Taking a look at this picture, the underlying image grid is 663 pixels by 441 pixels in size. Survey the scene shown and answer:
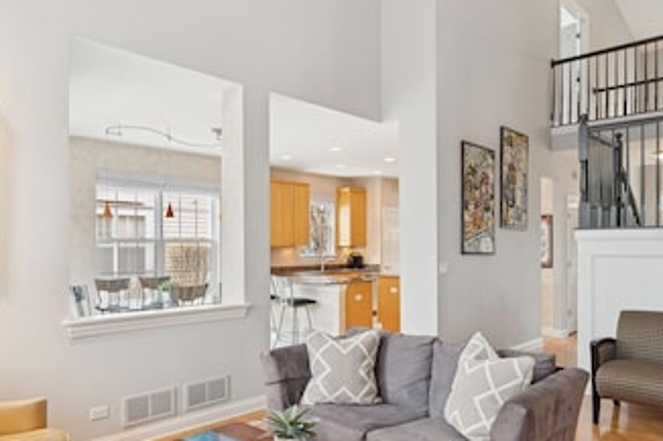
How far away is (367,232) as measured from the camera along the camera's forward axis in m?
10.6

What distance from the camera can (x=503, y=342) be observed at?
628 cm

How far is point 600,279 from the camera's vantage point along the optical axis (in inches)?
193

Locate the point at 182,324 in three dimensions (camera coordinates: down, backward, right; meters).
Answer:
(0.76, -3.81, -1.09)

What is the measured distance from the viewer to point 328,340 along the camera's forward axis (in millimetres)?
3211

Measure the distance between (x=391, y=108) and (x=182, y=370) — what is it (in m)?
3.29

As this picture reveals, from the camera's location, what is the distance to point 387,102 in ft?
18.4

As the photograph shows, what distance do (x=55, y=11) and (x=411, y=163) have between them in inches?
131

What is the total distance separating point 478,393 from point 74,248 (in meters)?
5.86

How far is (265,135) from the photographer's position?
4404 mm

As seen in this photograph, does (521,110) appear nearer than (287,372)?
No

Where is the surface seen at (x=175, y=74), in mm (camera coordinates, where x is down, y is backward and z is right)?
(-1059, -3981, -1154)

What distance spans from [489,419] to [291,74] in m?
3.28

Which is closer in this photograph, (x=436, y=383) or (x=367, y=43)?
(x=436, y=383)

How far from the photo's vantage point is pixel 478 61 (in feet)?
19.8

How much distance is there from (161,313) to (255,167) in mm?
1376

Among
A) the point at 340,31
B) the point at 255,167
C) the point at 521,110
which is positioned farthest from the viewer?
the point at 521,110

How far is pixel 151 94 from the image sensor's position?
4647 mm

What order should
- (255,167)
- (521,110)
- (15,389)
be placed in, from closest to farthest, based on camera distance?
(15,389)
(255,167)
(521,110)

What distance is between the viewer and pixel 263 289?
173 inches

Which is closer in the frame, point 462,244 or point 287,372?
point 287,372

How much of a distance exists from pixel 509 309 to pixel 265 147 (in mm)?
3703

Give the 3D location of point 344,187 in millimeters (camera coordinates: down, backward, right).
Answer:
(-586, -10427, 217)
